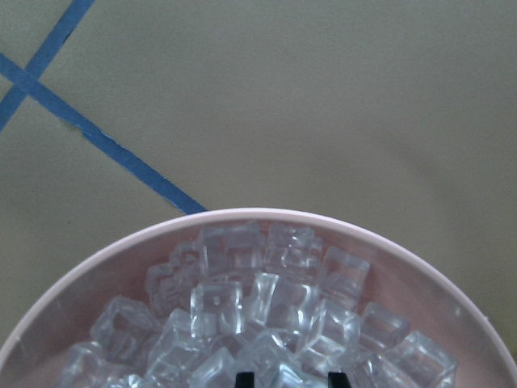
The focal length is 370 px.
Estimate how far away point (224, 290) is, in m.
0.164
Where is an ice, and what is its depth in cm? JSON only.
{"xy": [126, 331], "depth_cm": 17.0}
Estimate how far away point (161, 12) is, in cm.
21.8
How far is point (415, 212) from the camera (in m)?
0.223
